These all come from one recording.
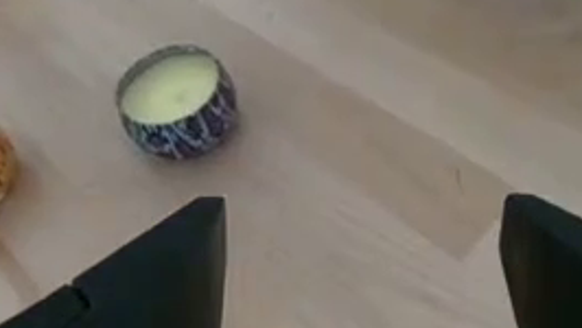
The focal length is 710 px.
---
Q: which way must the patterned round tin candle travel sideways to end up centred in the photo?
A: right
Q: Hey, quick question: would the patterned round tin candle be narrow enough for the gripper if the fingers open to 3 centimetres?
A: no
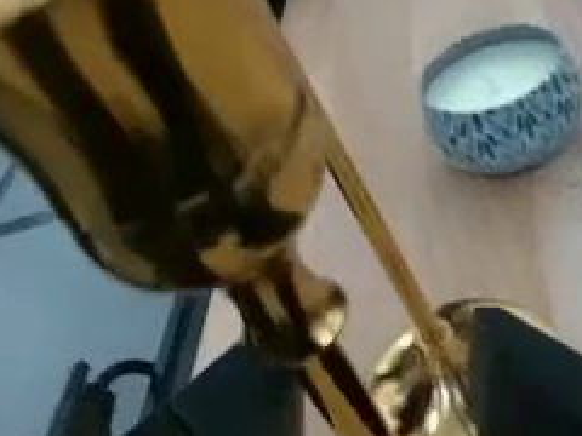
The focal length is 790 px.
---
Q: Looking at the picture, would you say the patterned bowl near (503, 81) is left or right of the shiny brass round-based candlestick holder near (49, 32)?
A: right
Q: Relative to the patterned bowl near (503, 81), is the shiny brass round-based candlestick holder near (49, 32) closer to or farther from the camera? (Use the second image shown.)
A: closer
